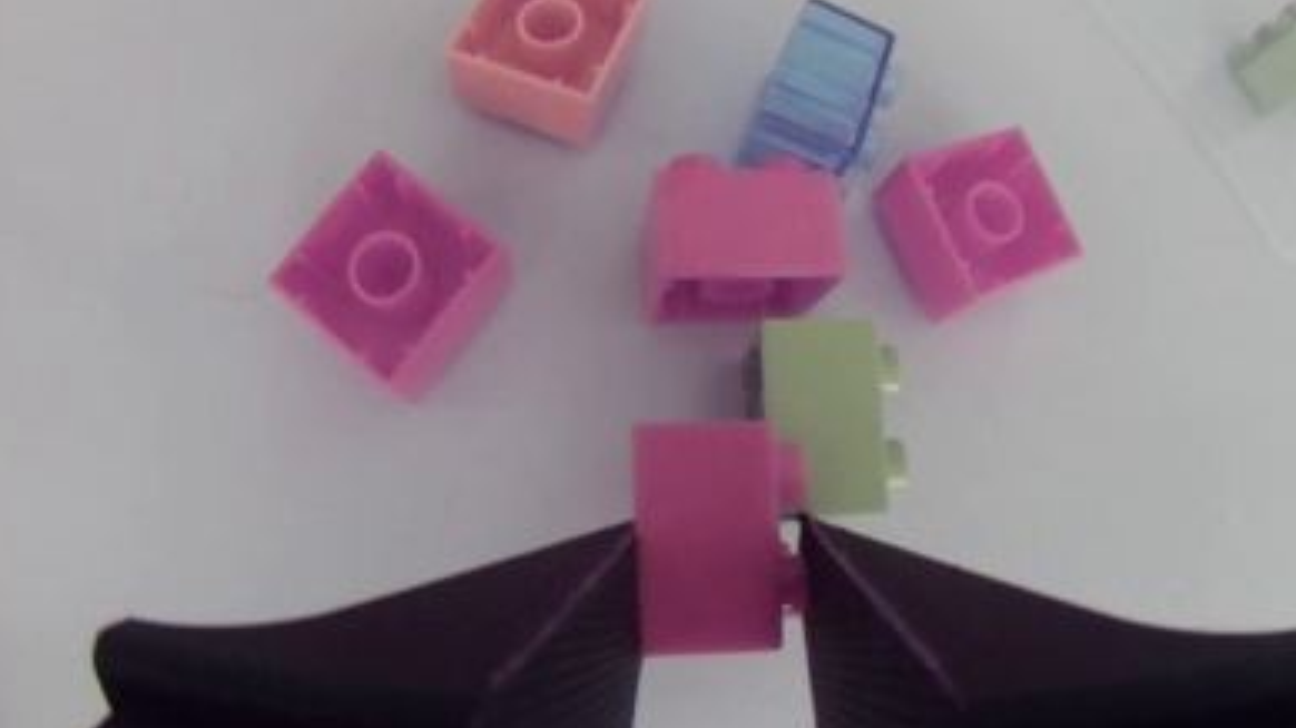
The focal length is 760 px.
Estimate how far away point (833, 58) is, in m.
0.14
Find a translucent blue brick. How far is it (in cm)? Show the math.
Pixel: (836, 78)
Edges: (769, 79), (869, 118)
Apparent size = √((869 - 769)² + (118 - 79)²) = 107 px
Real size ≈ 2.0 cm
Distance = focal length × real size / apparent size = 760 × 2.0 / 107 = 14.2 cm
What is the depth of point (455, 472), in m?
0.13
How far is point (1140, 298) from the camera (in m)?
0.17
